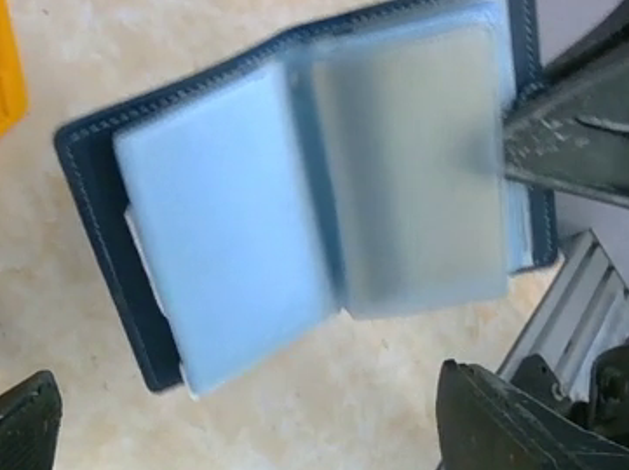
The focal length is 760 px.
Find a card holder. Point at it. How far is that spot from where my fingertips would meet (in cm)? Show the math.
Where the fingertips would meet: at (259, 383), depth ~ 14.9 cm
Card holder: at (300, 220), depth ~ 24.8 cm
Ahead = object depth - fingertip depth = 24.8 - 14.9 = 9.9 cm
Right of the fingertips ~ 1.3 cm
Down from the fingertips ~ -4.1 cm
Distance = sqrt(ahead**2 + right**2 + down**2) = sqrt(9.9**2 + 1.3**2 + (-4.1)**2) = 10.8 cm
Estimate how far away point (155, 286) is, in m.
0.229
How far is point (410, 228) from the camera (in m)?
0.250
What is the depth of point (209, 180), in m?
0.222
